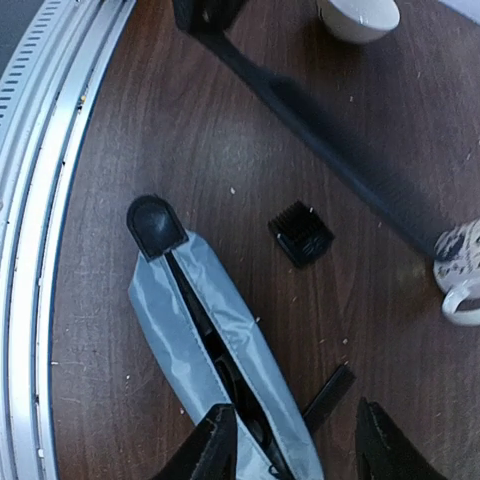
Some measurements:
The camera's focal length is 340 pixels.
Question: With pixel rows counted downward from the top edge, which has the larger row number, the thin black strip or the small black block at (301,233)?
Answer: the thin black strip

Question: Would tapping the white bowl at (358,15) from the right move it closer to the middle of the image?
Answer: yes

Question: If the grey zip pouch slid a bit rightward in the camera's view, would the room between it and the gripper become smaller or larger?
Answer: smaller

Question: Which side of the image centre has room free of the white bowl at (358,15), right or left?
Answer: left

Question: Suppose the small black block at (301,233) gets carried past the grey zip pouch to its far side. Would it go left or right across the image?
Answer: left

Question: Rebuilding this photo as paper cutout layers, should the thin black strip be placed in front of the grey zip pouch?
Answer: no

